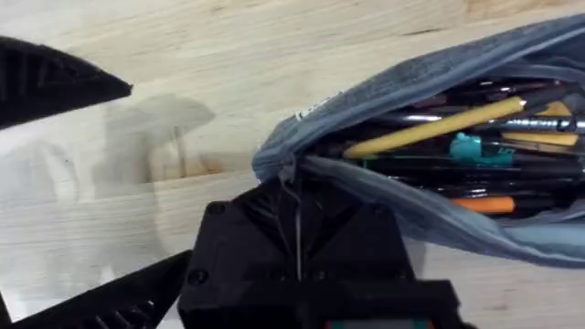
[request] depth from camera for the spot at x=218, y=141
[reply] 28.4 centimetres
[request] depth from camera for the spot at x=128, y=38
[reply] 31.0 centimetres
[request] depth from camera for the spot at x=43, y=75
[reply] 16.1 centimetres
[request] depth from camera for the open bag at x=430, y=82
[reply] 17.2 centimetres
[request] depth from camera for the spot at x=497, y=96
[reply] 21.1 centimetres
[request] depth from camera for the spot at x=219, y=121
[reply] 28.6 centimetres
